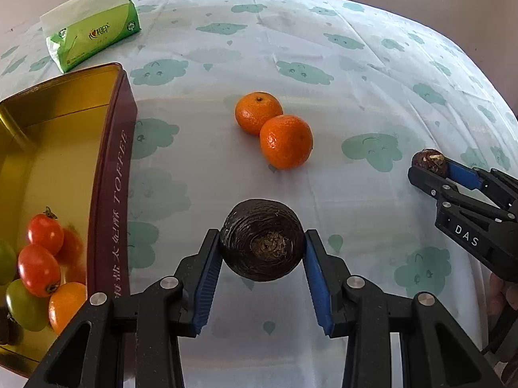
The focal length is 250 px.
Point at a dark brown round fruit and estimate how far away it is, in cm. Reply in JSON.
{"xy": [263, 243], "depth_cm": 9.7}
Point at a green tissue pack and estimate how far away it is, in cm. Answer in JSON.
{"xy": [84, 26], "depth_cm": 21.3}
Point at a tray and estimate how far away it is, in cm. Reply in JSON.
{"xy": [55, 146], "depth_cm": 17.3}
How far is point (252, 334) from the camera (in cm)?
12.5
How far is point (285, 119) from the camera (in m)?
0.169
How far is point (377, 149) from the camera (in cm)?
21.5
